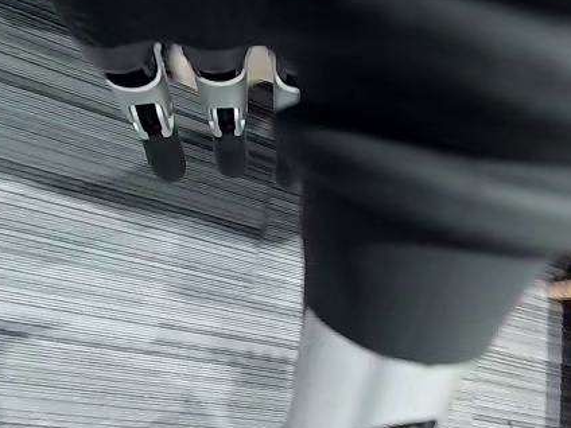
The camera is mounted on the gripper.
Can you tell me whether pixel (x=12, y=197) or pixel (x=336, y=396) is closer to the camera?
Pixel (x=336, y=396)
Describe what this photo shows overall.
Dark and silver mechanical fingers of a robotic hand or gripper reach in from the top, and a blurry black and pale grey part fills much of the right side. Behind them is a surface with fine streaks running across it, partly covered by a dark shadow. A small bit of something orange-brown shows at the right edge.
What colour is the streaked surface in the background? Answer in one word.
Grey
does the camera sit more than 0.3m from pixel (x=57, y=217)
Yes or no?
Yes
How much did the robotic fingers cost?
Can't tell from the photo.
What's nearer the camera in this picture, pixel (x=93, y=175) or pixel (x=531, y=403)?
Pixel (x=93, y=175)
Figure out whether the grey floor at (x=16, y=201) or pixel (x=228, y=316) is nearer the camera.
The grey floor at (x=16, y=201)
